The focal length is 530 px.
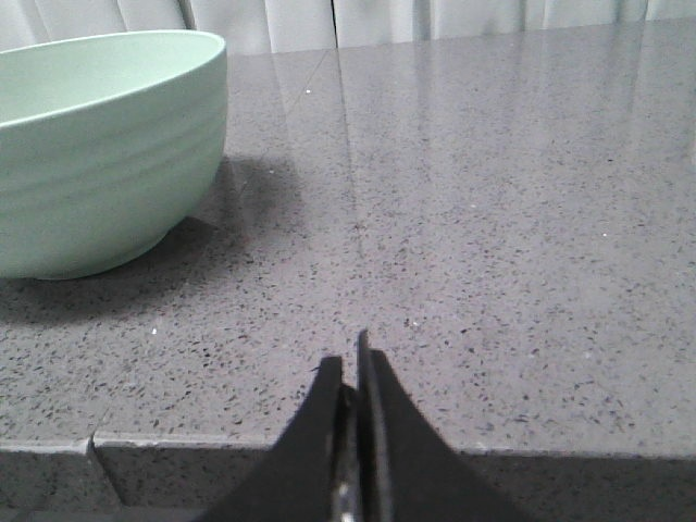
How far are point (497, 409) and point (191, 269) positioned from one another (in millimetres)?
169

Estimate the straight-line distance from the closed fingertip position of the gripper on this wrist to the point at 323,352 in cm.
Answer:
10.0

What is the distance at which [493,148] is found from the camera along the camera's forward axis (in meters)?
0.376

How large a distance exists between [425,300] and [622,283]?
0.279ft

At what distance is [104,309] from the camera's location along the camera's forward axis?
25.7 centimetres

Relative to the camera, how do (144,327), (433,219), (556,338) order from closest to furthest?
1. (556,338)
2. (144,327)
3. (433,219)

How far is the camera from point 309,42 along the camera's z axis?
2.380 feet

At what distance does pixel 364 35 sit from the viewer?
71.3 centimetres

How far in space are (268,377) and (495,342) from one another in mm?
90

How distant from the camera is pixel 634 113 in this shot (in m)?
0.404

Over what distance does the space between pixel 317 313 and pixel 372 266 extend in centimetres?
4.3

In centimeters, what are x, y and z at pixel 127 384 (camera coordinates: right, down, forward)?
(-8.5, 5.3, 21.2)

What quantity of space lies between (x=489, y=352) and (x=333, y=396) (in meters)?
0.128

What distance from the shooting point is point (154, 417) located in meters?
0.196

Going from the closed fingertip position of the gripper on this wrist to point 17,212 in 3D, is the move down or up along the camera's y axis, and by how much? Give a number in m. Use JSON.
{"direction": "up", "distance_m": 0.046}

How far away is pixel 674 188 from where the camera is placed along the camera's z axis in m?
0.300

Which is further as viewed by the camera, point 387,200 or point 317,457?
point 387,200

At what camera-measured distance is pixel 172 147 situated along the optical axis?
9.38 inches

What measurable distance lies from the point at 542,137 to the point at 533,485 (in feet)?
0.893

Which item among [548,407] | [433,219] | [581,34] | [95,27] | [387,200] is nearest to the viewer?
[548,407]

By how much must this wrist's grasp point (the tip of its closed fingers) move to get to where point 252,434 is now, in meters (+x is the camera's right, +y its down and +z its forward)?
(-0.035, 0.032, 0.068)

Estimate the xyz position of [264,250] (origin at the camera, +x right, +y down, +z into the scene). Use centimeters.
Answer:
(-4.3, 0.1, 28.9)

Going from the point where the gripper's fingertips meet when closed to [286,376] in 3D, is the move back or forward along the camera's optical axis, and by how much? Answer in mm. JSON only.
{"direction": "forward", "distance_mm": 90}

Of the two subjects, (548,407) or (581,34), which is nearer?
(548,407)

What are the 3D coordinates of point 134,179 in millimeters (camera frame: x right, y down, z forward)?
(-90, -29, 231)

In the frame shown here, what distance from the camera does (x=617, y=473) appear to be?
0.167 m

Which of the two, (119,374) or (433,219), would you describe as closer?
(119,374)
